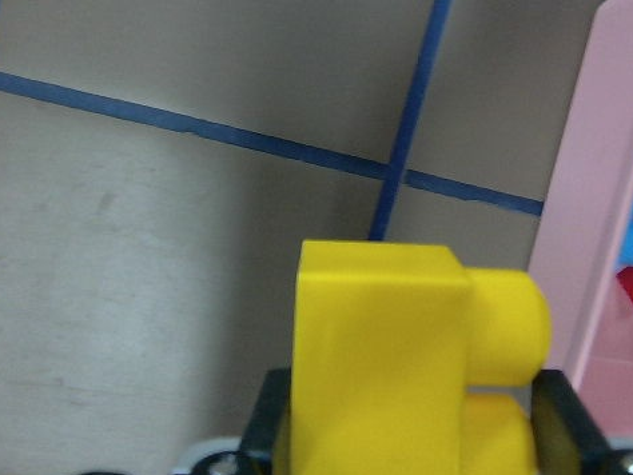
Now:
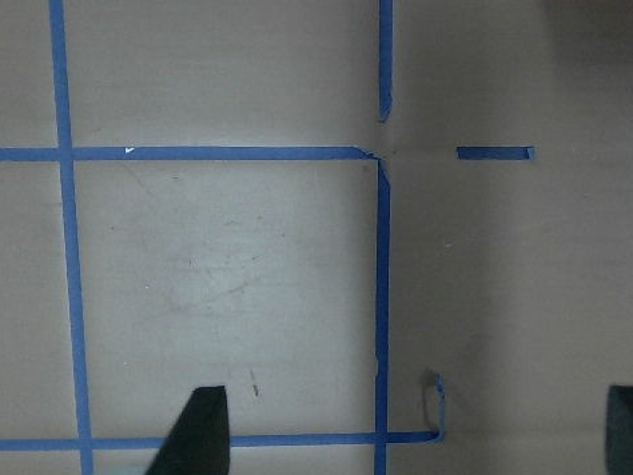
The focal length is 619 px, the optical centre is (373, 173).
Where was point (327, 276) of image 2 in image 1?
out of view
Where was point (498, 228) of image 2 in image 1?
out of view
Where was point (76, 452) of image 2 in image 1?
out of view
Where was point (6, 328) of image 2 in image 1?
out of view
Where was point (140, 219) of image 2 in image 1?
out of view
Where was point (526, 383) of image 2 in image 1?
out of view
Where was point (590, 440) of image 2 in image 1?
out of view
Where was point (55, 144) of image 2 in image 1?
out of view
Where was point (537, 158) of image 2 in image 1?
out of view
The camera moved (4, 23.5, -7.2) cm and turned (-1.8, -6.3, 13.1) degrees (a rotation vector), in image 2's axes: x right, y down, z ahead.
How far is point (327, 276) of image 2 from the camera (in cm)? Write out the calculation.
Match in image 1: out of view, so can't triangulate
Depth ~ 49.2 cm
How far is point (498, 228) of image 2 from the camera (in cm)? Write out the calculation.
Match in image 1: out of view, so can't triangulate
Depth ~ 49.2 cm
